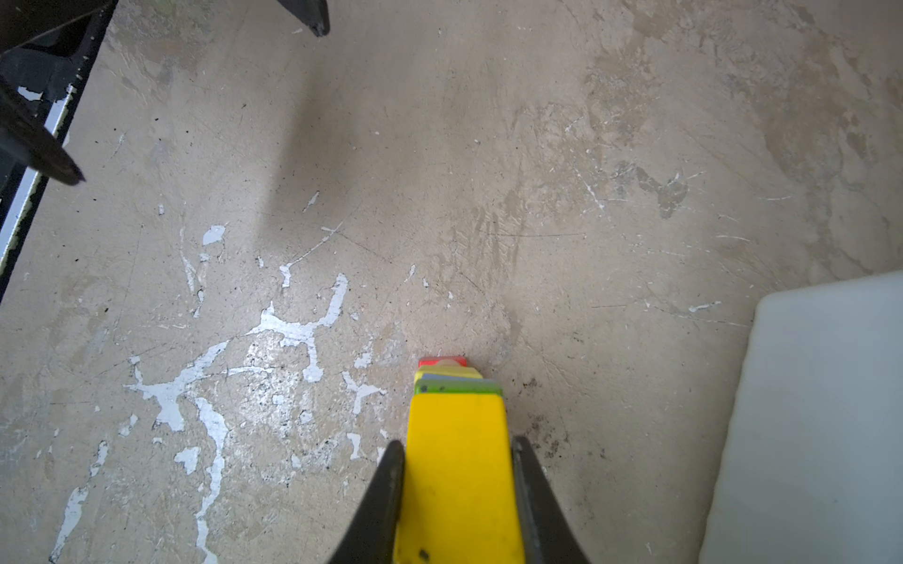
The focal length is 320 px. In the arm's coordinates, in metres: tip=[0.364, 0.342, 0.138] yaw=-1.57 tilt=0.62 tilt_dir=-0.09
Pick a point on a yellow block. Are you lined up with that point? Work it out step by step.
Yellow block: at (459, 525)
Going straight down, the gripper lands at: (447, 460)
Gap right in the image ≈ 0.001 m
Gap up in the image ≈ -0.007 m
Image right, in the arm's axes = (cos(yaw), sin(yaw)) = (cos(-1.57), sin(-1.57)) = (0.001, -1.000)
Image up, in the arm's axes = (-sin(yaw), cos(yaw)) = (1.000, 0.001)
Move = gap right · image right + gap up · image up = 0.001 · (0.001, -1.000) + (-0.007) · (1.000, 0.001) = (-0.007, -0.001) m
Goal = tip + move = (0.364, 0.342) + (-0.007, -0.001) = (0.357, 0.341) m
Distance to move = √((-0.007)² + (-0.001)²) = 0.007 m
Lined up (within 0.02 m)? 0.007 < 0.02, so yes
